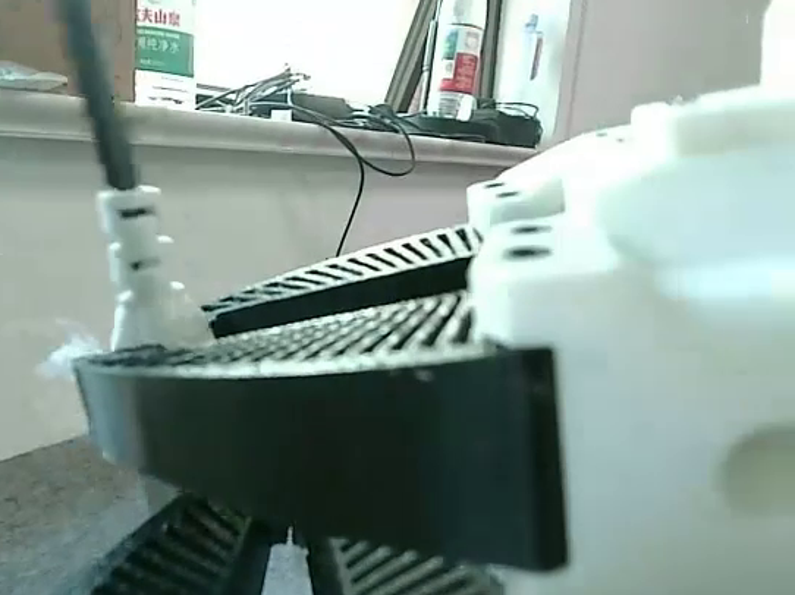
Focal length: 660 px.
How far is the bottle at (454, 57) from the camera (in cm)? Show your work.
Actual size: about 5.4 cm
Edge pixels: (432, 55), (480, 61)
Size in pixels = sqrt((480 - 432)^2 + (61 - 55)^2) = 48 px
Distance = focal length * actual size / size in pixels = 660 * 5.4 / 48 = 74.3 cm
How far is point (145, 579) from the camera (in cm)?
8.7
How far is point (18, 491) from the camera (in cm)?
44.6
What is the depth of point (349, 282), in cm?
11.6
